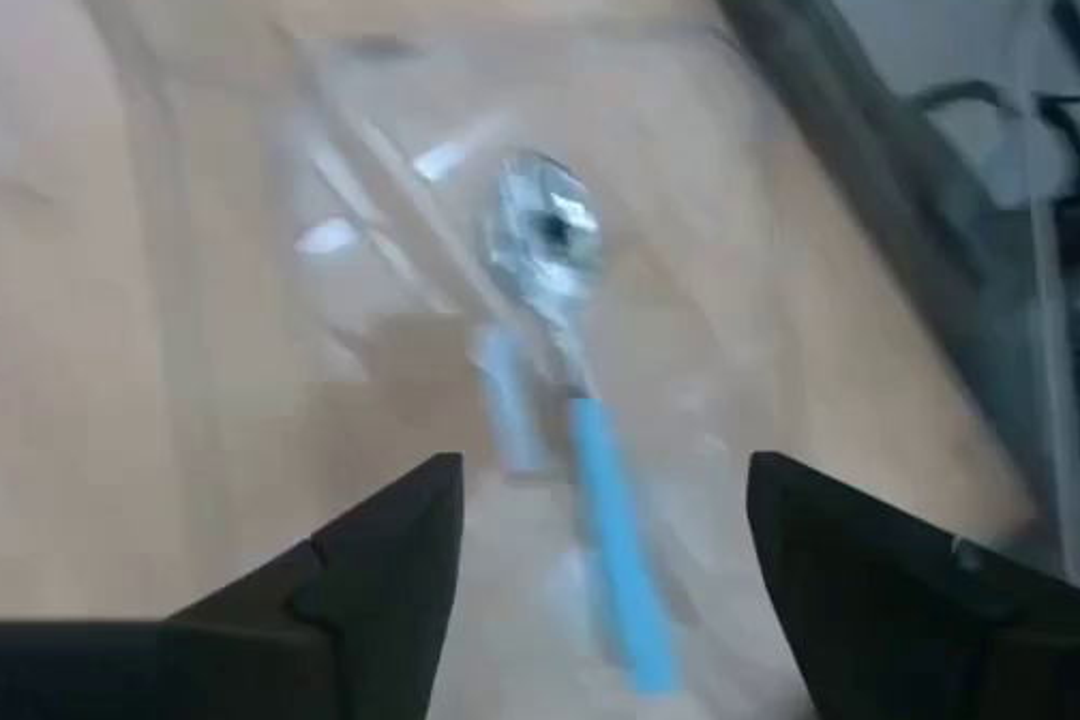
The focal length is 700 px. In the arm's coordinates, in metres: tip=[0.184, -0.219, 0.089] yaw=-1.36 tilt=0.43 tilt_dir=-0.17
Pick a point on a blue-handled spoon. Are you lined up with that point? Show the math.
Blue-handled spoon: pixel (577, 418)
Where the gripper would land: (524, 433)
Gap right in the picture ~ 0.016 m
Gap up in the picture ~ 0.004 m
Picture right, in the arm's axes = (cos(yaw), sin(yaw)) = (cos(-1.36), sin(-1.36)) = (0.209, -0.978)
Picture up, in the arm's axes = (-sin(yaw), cos(yaw)) = (0.978, 0.209)
Move = gap right * picture right + gap up * picture up = 0.016 * (0.209, -0.978) + 0.004 * (0.978, 0.209) = (0.007, -0.015) m
Goal = tip + move = (0.184, -0.219) + (0.007, -0.015) = (0.191, -0.234) m
Length of the move = sqrt(0.007**2 + (-0.015)**2) = 0.017 m
Lined up (within 0.02 m)? 0.017 < 0.02, so yes
